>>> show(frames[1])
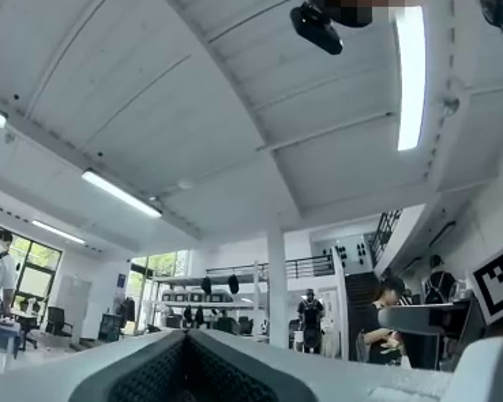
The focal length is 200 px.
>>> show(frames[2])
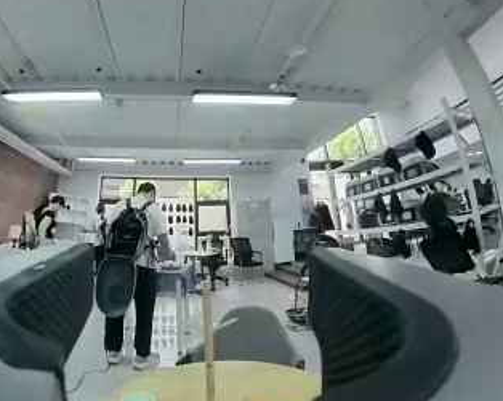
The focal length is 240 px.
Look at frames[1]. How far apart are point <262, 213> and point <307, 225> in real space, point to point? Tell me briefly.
roughly 2.4 feet
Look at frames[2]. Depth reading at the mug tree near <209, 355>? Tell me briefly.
2.0 feet.
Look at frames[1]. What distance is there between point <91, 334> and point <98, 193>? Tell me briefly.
~14.5 feet
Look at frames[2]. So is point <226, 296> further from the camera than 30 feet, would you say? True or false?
false
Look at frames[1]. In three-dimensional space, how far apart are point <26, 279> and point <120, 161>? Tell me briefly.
15.2 feet or so.
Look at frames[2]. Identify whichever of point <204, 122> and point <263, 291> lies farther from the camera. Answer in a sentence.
My answer is point <263, 291>.
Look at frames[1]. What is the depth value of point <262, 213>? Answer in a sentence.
The depth is 11.5 feet.
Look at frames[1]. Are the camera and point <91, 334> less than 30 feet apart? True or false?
true
